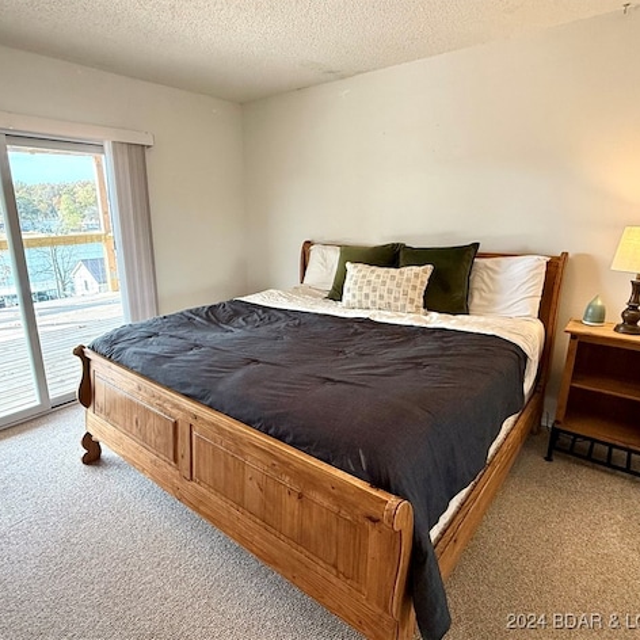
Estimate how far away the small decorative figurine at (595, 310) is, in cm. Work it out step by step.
Edge pixels: (597, 294), (597, 326)
Actual span ≈ 17.0 cm
Span in the image = 326 - 294 = 32 px
Focal length ≈ 410 px
Distance = focal length · actual span / span in the image = 410 · 17.0 / 32 = 217.8 cm
